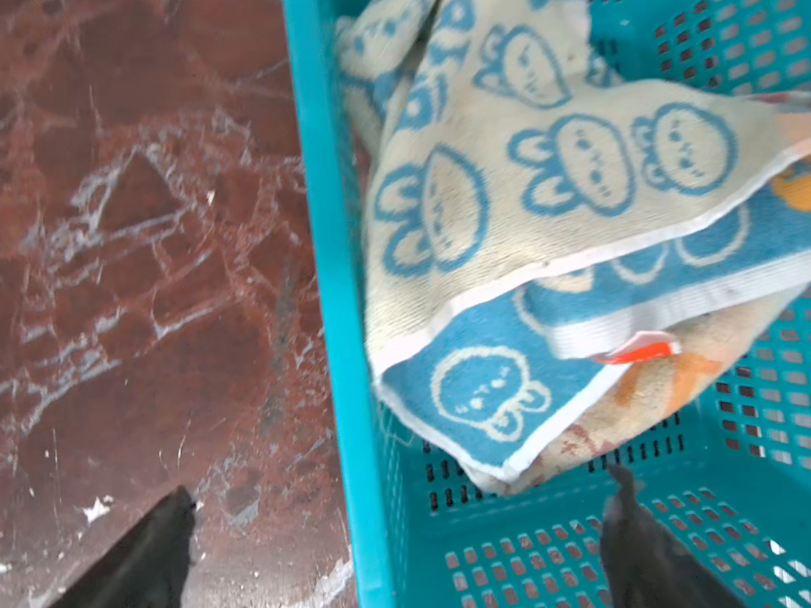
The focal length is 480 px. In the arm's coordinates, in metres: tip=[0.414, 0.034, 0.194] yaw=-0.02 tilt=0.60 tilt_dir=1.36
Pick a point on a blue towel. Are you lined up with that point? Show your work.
Blue towel: pixel (760, 233)
Where the gripper would land if lowered straight down: (355, 416)
Offset right in the picture ~ 0.206 m
Offset up in the picture ~ 0.070 m
Picture right, in the arm's axes = (cos(yaw), sin(yaw)) = (cos(-0.02), sin(-0.02)) = (1.000, -0.020)
Picture up, in the arm's axes = (-sin(yaw), cos(yaw)) = (0.020, 1.000)
Move = offset right * picture right + offset up * picture up = 0.206 * (1.000, -0.020) + 0.070 * (0.020, 1.000) = (0.207, 0.066) m
New position = tip + move = (0.414, 0.034) + (0.207, 0.066) = (0.621, 0.100) m
Distance to move = sqrt(0.207**2 + 0.066**2) = 0.217 m
Lined up (within 0.02 m)? 0.217 >= 0.02, so no
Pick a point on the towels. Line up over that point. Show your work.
Towels: pixel (539, 196)
Where the gripper would land if lowered straight down: (355, 416)
Offset right in the picture ~ 0.080 m
Offset up in the picture ~ 0.081 m
Picture right, in the arm's axes = (cos(yaw), sin(yaw)) = (cos(-0.02), sin(-0.02)) = (1.000, -0.020)
Picture up, in the arm's axes = (-sin(yaw), cos(yaw)) = (0.020, 1.000)
Move = offset right * picture right + offset up * picture up = 0.080 * (1.000, -0.020) + 0.081 * (0.020, 1.000) = (0.082, 0.079) m
New position = tip + move = (0.414, 0.034) + (0.082, 0.079) = (0.496, 0.113) m
Distance to move = sqrt(0.082**2 + 0.079**2) = 0.114 m
Lined up before moving (within 0.02 m)? 0.114 >= 0.02, so no
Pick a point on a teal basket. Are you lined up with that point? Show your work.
Teal basket: pixel (337, 225)
Where the gripper would land if lowered straight down: (355, 416)
Offset right in the picture ~ -0.007 m
Offset up in the picture ~ 0.066 m
Picture right, in the arm's axes = (cos(yaw), sin(yaw)) = (cos(-0.02), sin(-0.02)) = (1.000, -0.020)
Picture up, in the arm's axes = (-sin(yaw), cos(yaw)) = (0.020, 1.000)
Move = offset right * picture right + offset up * picture up = -0.007 * (1.000, -0.020) + 0.066 * (0.020, 1.000) = (-0.006, 0.066) m
New position = tip + move = (0.414, 0.034) + (-0.006, 0.066) = (0.408, 0.100) m
Distance to move = sqrt((-0.006)**2 + 0.066**2) = 0.066 m
Lined up (within 0.02 m)? 0.066 >= 0.02, so no
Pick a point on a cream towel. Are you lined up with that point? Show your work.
Cream towel: pixel (575, 158)
Where the gripper would land if lowered straight down: (355, 416)
Offset right in the picture ~ 0.100 m
Offset up in the picture ~ 0.099 m
Picture right, in the arm's axes = (cos(yaw), sin(yaw)) = (cos(-0.02), sin(-0.02)) = (1.000, -0.020)
Picture up, in the arm's axes = (-sin(yaw), cos(yaw)) = (0.020, 1.000)
Move = offset right * picture right + offset up * picture up = 0.100 * (1.000, -0.020) + 0.099 * (0.020, 1.000) = (0.102, 0.097) m
New position = tip + move = (0.414, 0.034) + (0.102, 0.097) = (0.516, 0.131) m
Distance to move = sqrt(0.102**2 + 0.097**2) = 0.141 m
Lined up (within 0.02 m)? 0.141 >= 0.02, so no
